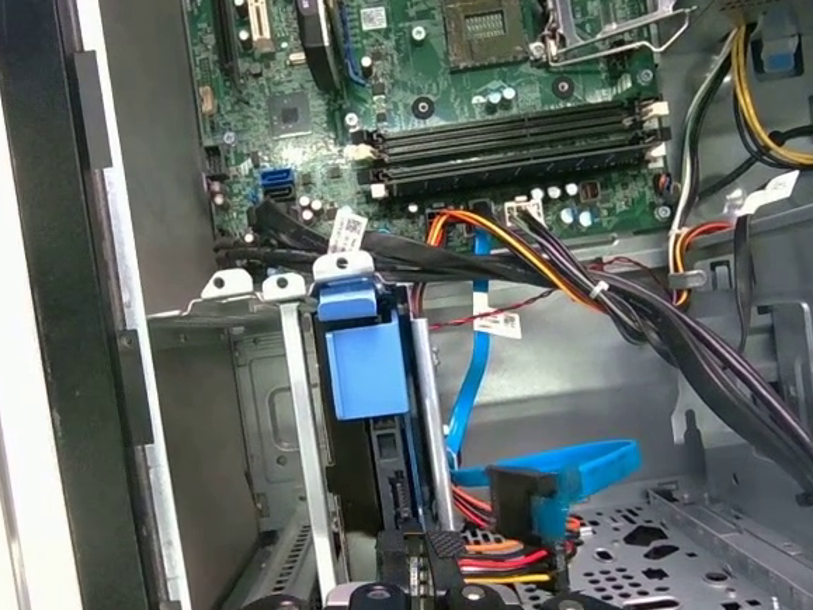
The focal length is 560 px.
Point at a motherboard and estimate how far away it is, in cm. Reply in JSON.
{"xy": [398, 111], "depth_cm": 29.8}
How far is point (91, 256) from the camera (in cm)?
14.6
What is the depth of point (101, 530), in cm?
14.8
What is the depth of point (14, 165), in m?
0.145
